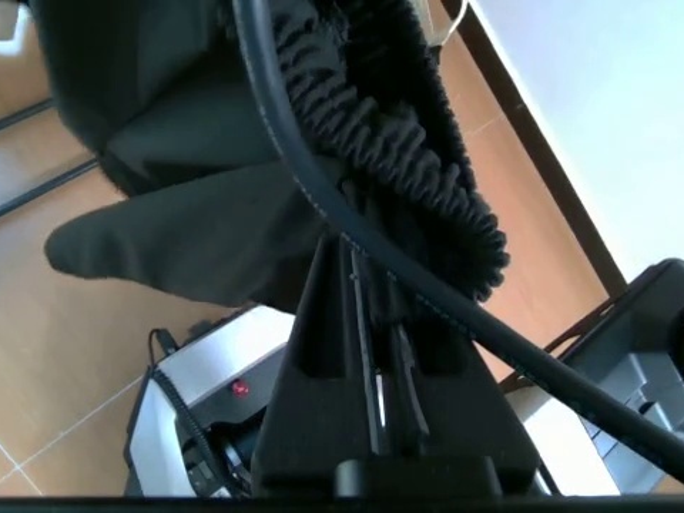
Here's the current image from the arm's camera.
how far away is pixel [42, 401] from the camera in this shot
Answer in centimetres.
About 100.3 centimetres.
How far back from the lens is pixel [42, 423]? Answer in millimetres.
Depth: 998 millimetres.
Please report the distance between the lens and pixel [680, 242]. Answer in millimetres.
That's 1358 millimetres.
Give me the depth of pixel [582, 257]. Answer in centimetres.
Around 166.6 centimetres.
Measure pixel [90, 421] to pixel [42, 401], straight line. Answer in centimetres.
Somewhere around 11.0 centimetres.
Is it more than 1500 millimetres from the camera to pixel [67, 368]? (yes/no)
No.
